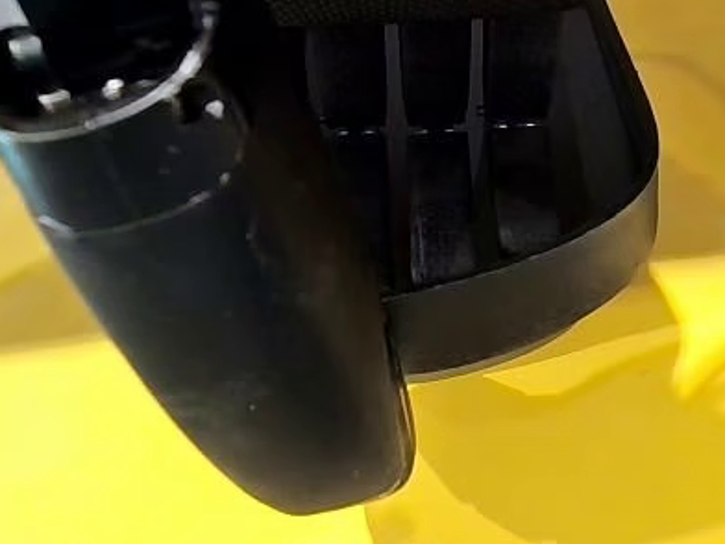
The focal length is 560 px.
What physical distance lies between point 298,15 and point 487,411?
0.337ft

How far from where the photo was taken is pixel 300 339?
0.247 ft

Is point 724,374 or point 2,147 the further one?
point 724,374

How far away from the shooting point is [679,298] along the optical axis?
0.455 feet

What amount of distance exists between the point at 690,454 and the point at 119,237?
0.375 feet

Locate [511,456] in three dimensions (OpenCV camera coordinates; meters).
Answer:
(0.033, 0.040, 0.126)

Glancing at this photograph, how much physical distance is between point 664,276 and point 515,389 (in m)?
0.051

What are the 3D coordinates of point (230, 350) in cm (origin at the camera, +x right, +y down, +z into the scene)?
(-1.7, 1.0, 7.3)

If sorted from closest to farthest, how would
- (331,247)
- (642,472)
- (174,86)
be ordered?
(174,86)
(331,247)
(642,472)

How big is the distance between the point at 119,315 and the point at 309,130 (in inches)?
1.30

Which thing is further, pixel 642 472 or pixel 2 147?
pixel 642 472

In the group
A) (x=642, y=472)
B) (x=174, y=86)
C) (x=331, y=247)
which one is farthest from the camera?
(x=642, y=472)

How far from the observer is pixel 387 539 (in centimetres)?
12.2

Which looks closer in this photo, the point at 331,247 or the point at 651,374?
the point at 331,247

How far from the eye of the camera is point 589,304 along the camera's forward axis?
0.290ft

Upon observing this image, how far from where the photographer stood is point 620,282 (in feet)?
0.300

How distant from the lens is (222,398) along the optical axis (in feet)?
0.252

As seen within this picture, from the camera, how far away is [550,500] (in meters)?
0.117

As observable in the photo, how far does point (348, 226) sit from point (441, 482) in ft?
0.244

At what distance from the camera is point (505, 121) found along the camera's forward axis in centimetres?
10.5

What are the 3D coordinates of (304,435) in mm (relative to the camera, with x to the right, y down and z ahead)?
(-8, 23, 81)

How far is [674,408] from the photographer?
12.2 cm
